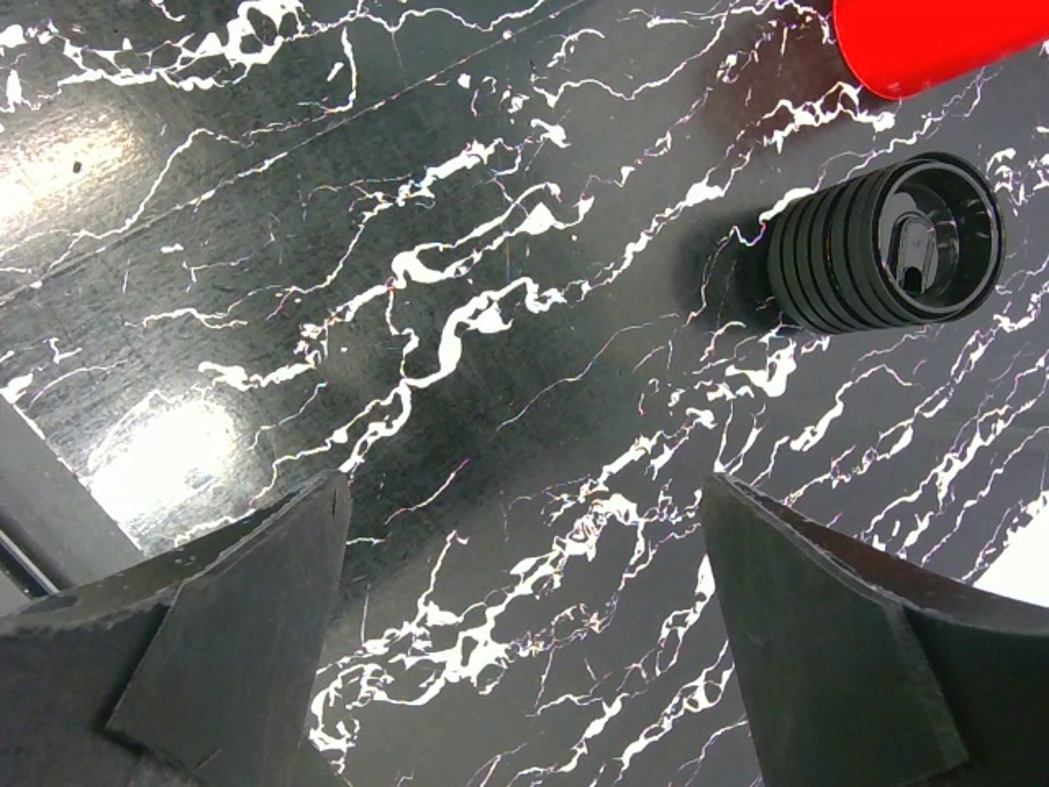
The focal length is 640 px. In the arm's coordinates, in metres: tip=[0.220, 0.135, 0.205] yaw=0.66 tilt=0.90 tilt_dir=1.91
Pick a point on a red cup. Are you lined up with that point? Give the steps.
Red cup: pixel (905, 48)
Where the gripper would land if lowered straight down: (388, 426)
Error right in the picture ≈ 0.313 m
Error up in the picture ≈ 0.227 m
Picture right, in the arm's axes = (cos(yaw), sin(yaw)) = (cos(0.66), sin(0.66)) = (0.790, 0.613)
Picture up, in the arm's axes = (-sin(yaw), cos(yaw)) = (-0.613, 0.790)
Move = error right * picture right + error up * picture up = 0.313 * (0.790, 0.613) + 0.227 * (-0.613, 0.790) = (0.108, 0.371) m
Goal = tip + move = (0.220, 0.135) + (0.108, 0.371) = (0.328, 0.506) m
Length of the move = sqrt(0.108^2 + 0.371^2) = 0.386 m
Lined up (within 0.02 m)? 0.386 >= 0.02, so no
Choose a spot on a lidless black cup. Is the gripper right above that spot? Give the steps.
Lidless black cup: pixel (897, 246)
Where the gripper would land if lowered straight down: (388, 426)
Error right in the picture ≈ 0.263 m
Error up in the picture ≈ 0.094 m
Picture right, in the arm's axes = (cos(yaw), sin(yaw)) = (cos(0.66), sin(0.66)) = (0.790, 0.613)
Picture up, in the arm's axes = (-sin(yaw), cos(yaw)) = (-0.613, 0.790)
Move = error right * picture right + error up * picture up = 0.263 * (0.790, 0.613) + 0.094 * (-0.613, 0.790) = (0.150, 0.235) m
Goal = tip + move = (0.220, 0.135) + (0.150, 0.235) = (0.370, 0.370) m
Length of the move = sqrt(0.150^2 + 0.235^2) = 0.279 m
Lined up (within 0.02 m)? 0.279 >= 0.02, so no
